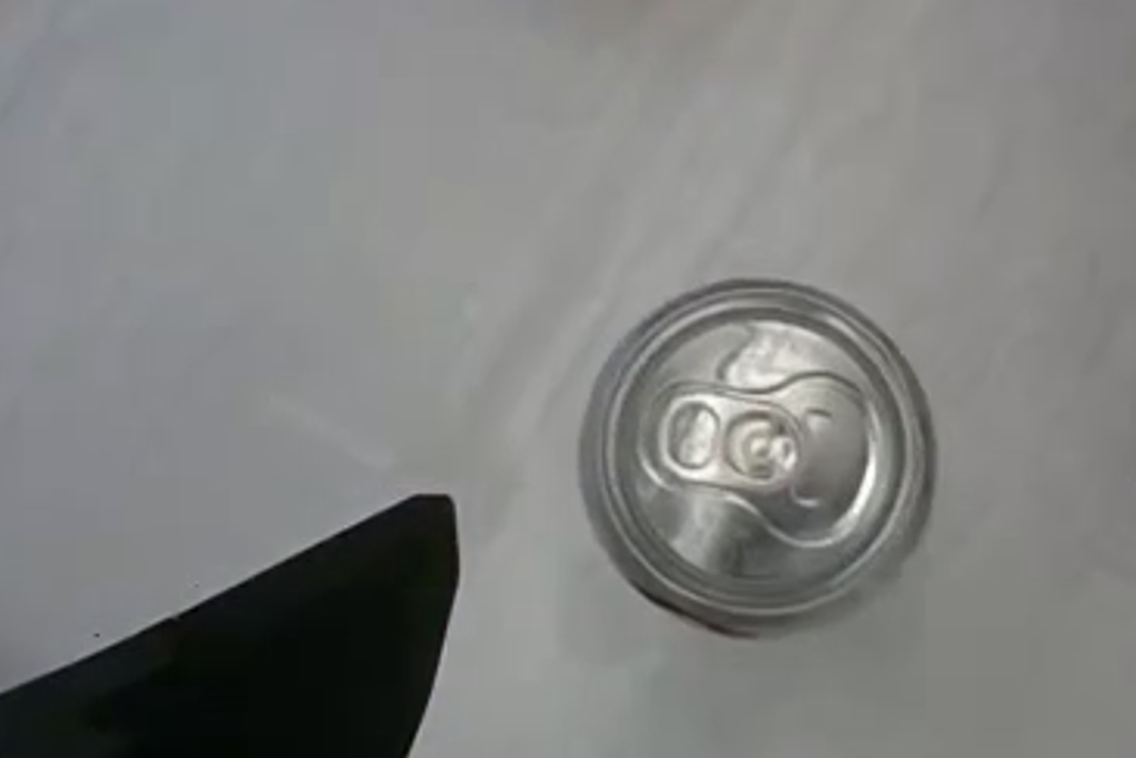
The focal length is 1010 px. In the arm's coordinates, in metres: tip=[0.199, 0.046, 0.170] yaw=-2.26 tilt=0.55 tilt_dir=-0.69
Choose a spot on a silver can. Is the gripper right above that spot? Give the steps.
Silver can: pixel (752, 448)
Spot straight below the gripper: (766, 546)
Gap right in the picture ~ -0.003 m
Gap up in the picture ~ 0.016 m
Picture right, in the arm's axes = (cos(yaw), sin(yaw)) = (cos(-2.26), sin(-2.26)) = (-0.636, -0.772)
Picture up, in the arm's axes = (-sin(yaw), cos(yaw)) = (0.772, -0.636)
Move = gap right * picture right + gap up * picture up = -0.003 * (-0.636, -0.772) + 0.016 * (0.772, -0.636) = (0.014, -0.008) m
New position = tip + move = (0.199, 0.046) + (0.014, -0.008) = (0.213, 0.038) m
Length of the move = sqrt(0.014**2 + (-0.008)**2) = 0.016 m
Lined up (within 0.02 m)? 0.016 < 0.02, so yes
